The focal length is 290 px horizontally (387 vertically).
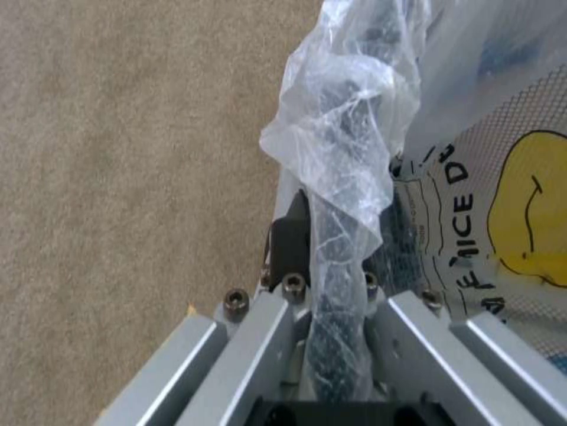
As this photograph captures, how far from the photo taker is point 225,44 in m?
0.470

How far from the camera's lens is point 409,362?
8.2 cm

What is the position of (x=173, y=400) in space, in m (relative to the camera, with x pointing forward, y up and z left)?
(0.067, -0.032, 0.025)

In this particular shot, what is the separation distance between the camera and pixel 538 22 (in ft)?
0.506

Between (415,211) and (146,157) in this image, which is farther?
(146,157)

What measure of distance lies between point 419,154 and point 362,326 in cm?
18.9

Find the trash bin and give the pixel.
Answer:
(349,148)

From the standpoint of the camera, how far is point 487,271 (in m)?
0.229

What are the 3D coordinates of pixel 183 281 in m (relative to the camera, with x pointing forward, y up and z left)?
(0.380, -0.066, 0.129)

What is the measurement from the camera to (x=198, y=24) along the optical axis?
0.476 m

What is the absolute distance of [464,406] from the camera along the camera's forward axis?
63 mm

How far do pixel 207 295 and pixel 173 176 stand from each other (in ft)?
0.449

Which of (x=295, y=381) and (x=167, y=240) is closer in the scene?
(x=295, y=381)

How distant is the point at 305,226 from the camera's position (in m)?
0.120

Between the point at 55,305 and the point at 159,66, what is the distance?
29.1 centimetres

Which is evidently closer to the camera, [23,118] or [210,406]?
[210,406]

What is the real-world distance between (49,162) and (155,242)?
177 millimetres

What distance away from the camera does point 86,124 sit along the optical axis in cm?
42.0
